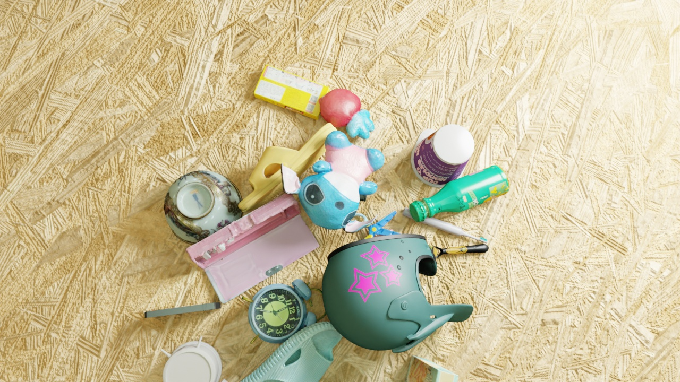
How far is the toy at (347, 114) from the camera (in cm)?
105.3
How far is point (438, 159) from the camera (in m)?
0.952
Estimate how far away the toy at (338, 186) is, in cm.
96.2
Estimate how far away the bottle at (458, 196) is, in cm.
101.7
